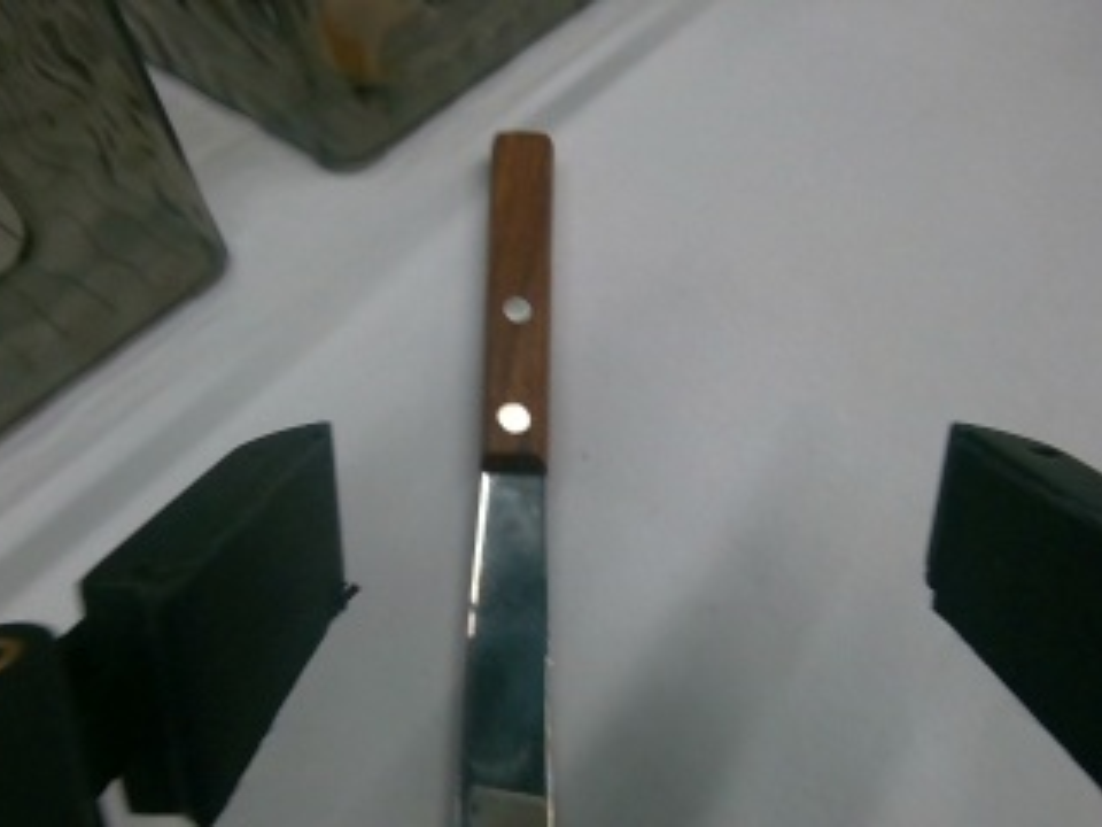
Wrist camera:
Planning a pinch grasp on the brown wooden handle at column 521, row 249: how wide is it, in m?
~0.014 metres.
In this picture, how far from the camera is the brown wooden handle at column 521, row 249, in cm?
~17.1 centimetres.
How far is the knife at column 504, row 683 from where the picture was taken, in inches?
~5.0 inches.
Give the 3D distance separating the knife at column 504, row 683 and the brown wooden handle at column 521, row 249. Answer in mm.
~95 millimetres.
